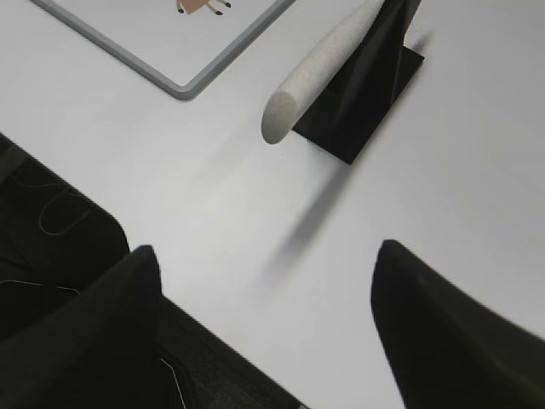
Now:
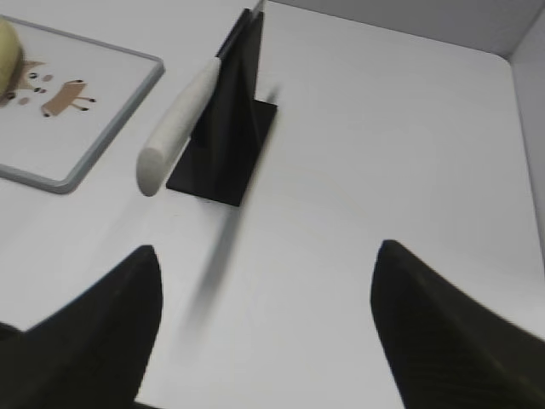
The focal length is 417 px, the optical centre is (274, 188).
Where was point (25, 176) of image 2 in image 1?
[151, 73]
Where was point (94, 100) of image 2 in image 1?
[229, 5]
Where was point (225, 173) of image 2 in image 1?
[345, 122]
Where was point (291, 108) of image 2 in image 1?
[439, 62]
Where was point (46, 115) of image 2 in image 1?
[180, 11]
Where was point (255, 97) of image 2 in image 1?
[404, 43]
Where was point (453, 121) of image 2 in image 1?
out of view
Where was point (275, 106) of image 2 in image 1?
[422, 58]
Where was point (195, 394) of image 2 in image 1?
[259, 339]
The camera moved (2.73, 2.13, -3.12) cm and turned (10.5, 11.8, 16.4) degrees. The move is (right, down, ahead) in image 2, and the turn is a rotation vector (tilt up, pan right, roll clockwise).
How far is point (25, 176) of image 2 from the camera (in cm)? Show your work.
In image 1: (151, 73)
Lens distortion: small
Corrected for the turn = (151, 73) rotated by (-10.5, -11.8, -16.4) degrees = (37, 199)
Shift in y = 199 - 176 = 23 px
Pixels from centre = 199 - 188 = 11 px
Depth = (focal length * move down - pixels from centre * move ahead) / shift = (417 * 2.13 - 11 * (-3.12)) / 23 = (888.21 - (-34.32)) / 23 = 922.53 / 23 = 40.1 cm
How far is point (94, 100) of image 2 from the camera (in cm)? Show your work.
In image 1: (229, 5)
Lens distortion: small
Corrected for the turn = (229, 5) rotated by (-10.5, -11.8, -16.4) degrees = (105, 114)
Shift in y = 114 - 100 = 14 px
Pixels from centre = 114 - 188 = -74 px
Depth = (focal length * move down - pixels from centre * move ahead) / shift = (417 * 2.13 - (-74) * (-3.12)) / 14 = (888.21 - 230.88) / 14 = 657.33 / 14 = 47.0 cm
